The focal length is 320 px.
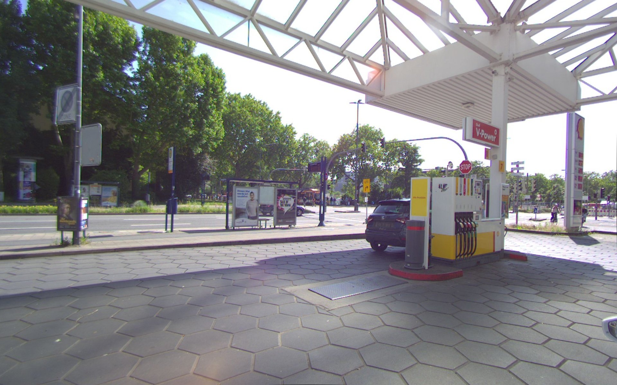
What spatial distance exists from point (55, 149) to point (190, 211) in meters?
21.9

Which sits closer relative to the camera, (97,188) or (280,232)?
(280,232)

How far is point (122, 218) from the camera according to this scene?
59.1 feet

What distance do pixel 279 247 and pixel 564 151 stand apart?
1672cm

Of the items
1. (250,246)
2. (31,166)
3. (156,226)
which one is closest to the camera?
(250,246)

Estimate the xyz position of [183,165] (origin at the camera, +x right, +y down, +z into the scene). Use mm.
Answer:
(-16884, -3702, 41939)

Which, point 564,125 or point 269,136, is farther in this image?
point 269,136

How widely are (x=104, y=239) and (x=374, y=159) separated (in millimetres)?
65791

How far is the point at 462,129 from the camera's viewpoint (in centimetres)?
739

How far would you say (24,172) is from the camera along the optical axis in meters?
30.4

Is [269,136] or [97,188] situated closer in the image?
[97,188]

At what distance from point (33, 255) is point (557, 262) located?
11.9 m

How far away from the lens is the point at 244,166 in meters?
61.8

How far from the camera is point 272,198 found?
16.1 m

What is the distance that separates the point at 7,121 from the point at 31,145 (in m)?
11.0

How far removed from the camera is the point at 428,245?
6.94m

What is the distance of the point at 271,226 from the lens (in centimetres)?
1518

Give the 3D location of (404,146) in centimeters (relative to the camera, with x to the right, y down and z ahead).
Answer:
(2083, -1047, 7059)

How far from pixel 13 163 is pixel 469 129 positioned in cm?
4610

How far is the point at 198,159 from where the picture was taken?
4183 cm

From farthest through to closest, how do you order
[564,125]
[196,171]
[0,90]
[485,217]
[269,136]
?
[269,136] > [196,171] > [0,90] > [564,125] > [485,217]

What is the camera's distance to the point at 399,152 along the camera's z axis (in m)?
70.8

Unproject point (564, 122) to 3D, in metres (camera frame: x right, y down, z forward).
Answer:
(13.40, -3.71, 16.73)
